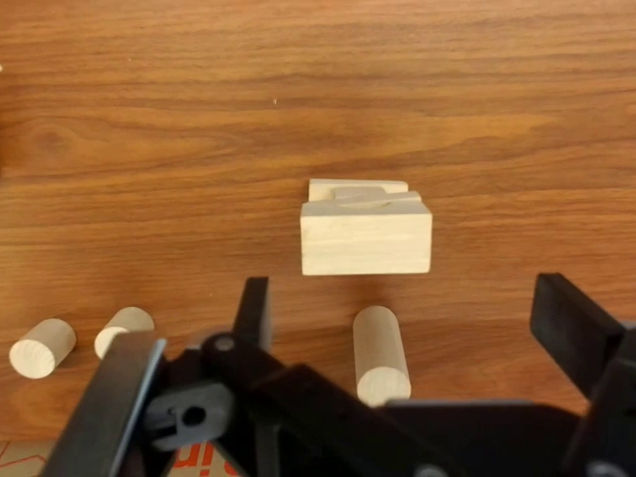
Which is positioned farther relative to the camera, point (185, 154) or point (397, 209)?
point (185, 154)

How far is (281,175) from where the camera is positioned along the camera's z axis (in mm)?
311

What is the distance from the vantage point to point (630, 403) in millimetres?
87

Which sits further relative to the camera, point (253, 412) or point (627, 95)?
point (627, 95)

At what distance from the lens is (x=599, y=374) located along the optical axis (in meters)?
0.126

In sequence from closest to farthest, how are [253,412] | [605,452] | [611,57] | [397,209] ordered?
[605,452], [253,412], [397,209], [611,57]

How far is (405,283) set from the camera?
331mm

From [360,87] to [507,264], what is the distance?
152mm

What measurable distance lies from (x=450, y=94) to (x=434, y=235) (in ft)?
0.293

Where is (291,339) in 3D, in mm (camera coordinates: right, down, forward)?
(-19, 72, 345)

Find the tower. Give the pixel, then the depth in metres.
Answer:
(322, 191), 0.297 metres

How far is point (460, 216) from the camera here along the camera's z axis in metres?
0.316

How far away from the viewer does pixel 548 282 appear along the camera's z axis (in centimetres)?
15.1

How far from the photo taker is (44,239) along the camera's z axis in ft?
1.077

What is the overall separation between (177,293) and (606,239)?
29.0 cm

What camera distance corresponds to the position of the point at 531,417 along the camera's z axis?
0.304 ft

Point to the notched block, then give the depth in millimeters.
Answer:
[366, 245], 246 millimeters

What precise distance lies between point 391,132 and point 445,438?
239mm

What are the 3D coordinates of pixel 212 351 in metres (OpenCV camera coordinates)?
(-0.024, 0.026, 0.110)
